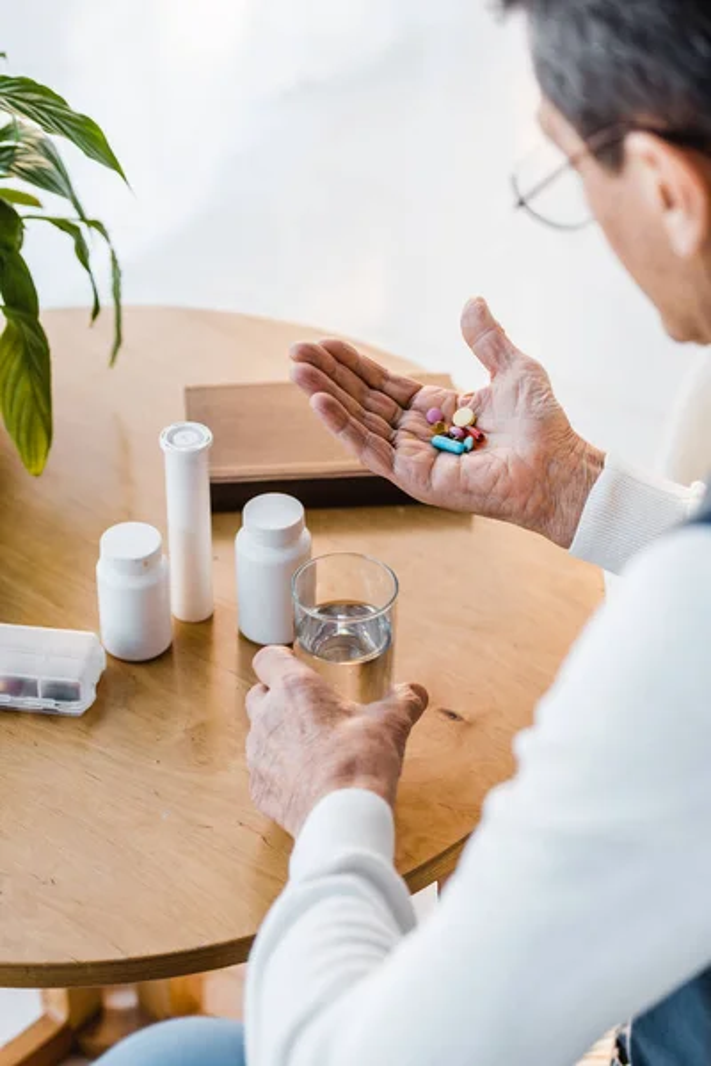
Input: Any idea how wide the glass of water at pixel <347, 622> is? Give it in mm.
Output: 59mm, roughly.
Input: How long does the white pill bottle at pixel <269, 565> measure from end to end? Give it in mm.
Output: I'd say 92mm.
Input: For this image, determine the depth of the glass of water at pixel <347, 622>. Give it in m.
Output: The glass of water at pixel <347, 622> sits about 1.222m away.
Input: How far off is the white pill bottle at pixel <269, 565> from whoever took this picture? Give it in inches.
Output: I'd estimate 50.2in.
